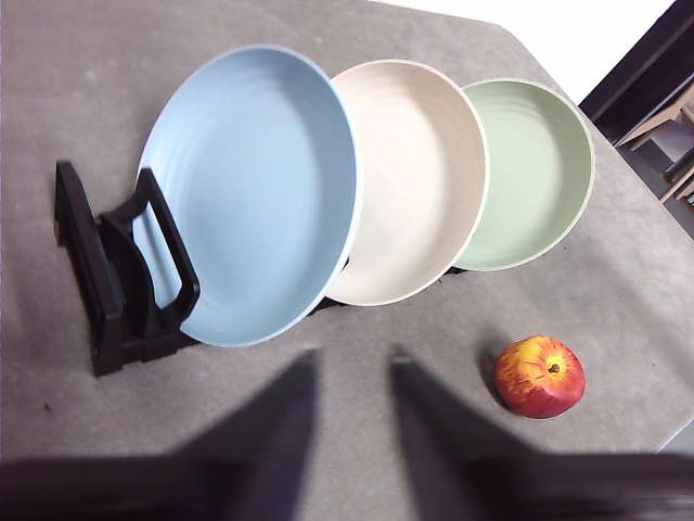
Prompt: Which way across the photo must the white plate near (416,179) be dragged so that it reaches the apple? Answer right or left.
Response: right

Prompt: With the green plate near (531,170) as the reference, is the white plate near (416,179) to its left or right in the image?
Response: left

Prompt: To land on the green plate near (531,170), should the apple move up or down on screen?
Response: up

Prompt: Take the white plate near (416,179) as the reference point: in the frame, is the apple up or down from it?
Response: down

